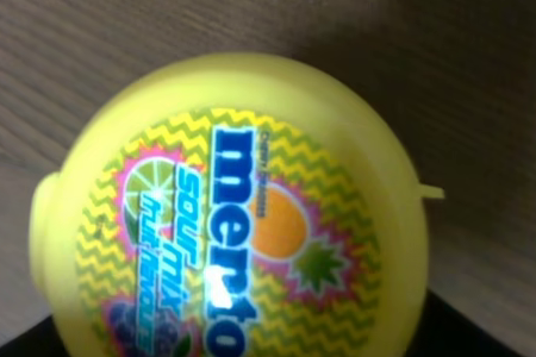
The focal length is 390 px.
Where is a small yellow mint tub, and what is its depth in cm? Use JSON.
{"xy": [228, 240], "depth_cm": 6.1}
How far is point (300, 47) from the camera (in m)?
0.139
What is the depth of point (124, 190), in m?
0.063
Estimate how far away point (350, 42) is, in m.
0.136
